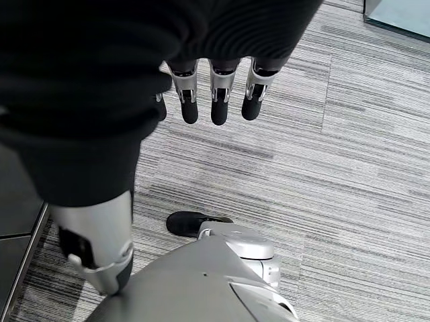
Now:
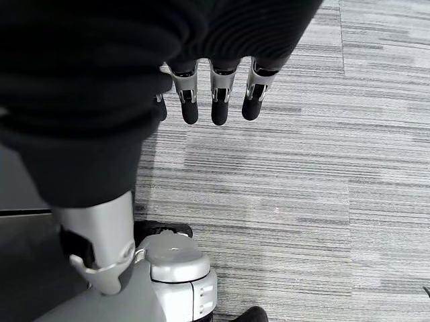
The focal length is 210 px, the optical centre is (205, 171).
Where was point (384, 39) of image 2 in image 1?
[368, 102]
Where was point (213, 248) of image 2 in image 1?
hidden
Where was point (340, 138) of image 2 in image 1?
[306, 191]
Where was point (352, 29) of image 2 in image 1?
[338, 87]
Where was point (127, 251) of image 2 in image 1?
on the gripper
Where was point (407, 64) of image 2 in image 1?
[386, 129]
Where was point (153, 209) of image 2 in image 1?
hidden
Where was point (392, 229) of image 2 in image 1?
[339, 293]
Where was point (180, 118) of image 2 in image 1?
[155, 142]
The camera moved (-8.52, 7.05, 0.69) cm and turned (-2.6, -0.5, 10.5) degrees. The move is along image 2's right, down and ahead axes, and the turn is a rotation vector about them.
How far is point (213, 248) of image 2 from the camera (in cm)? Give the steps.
Match in image 1: hidden, so can't triangulate
Estimated depth: about 55.6 cm
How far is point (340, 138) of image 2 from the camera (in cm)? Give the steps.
Match in image 1: (306, 191)
Lens distortion: small
Without the rotation = (306, 191) rotated by (2.6, 0.5, -10.5) degrees = (309, 163)
Disparity in x = 309 - 340 = -31 px
Pixels from centre = 309 - 205 = 104 px
Depth = (focal length * move right - pixels from centre * move ahead) / disparity = (210 * (-8.52) - 104 * 0.69) / (-31) = (-1789.2 - 71.76) / (-31) = -1860.96 / (-31) = 60.0 cm
